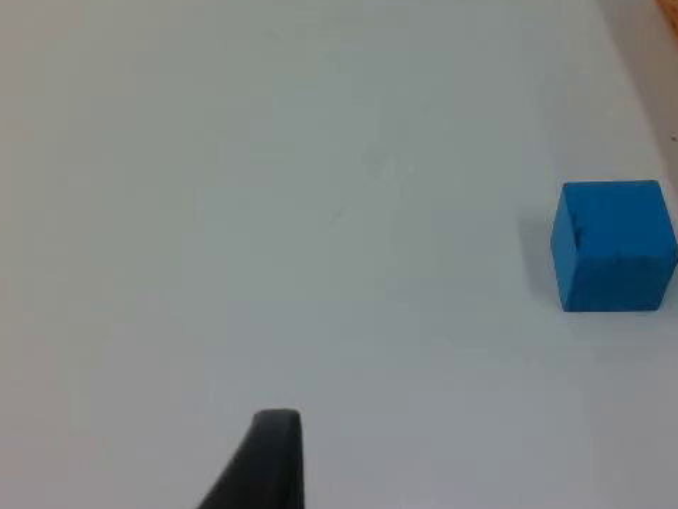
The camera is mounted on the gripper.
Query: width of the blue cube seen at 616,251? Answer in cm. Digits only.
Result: 6.7
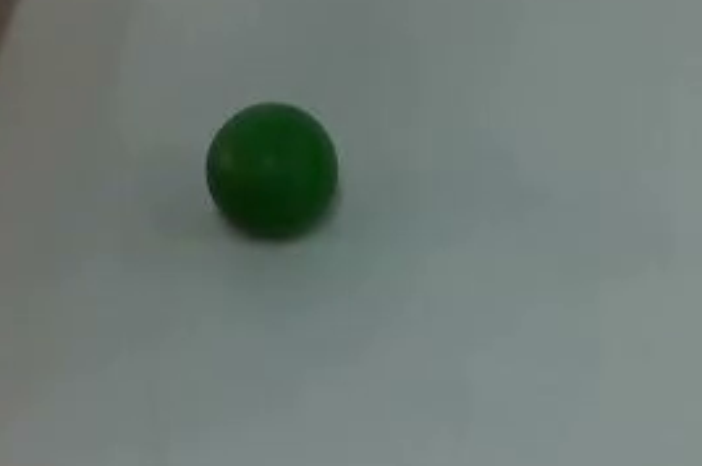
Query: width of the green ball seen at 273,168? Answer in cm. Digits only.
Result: 4.3
